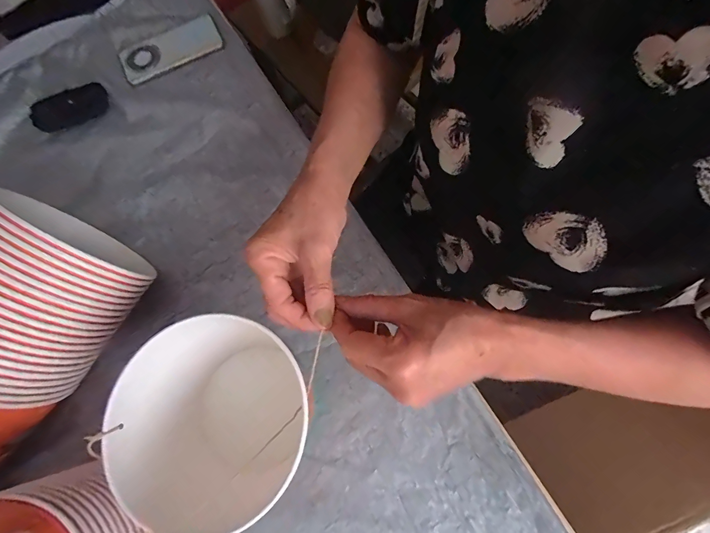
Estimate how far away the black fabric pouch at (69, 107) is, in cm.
53.1
